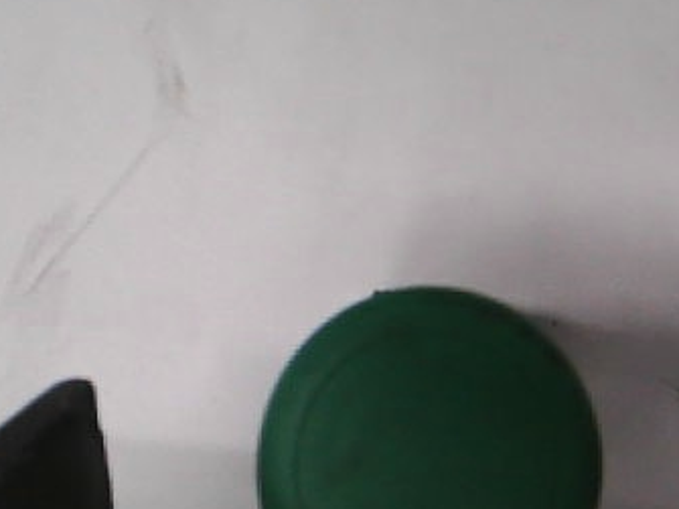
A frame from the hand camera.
Determine how far the end effector tips are from the green button at 430,451. Report lengths in millimetres. A rough figure will do. Leave out the unit.
Answer: 15
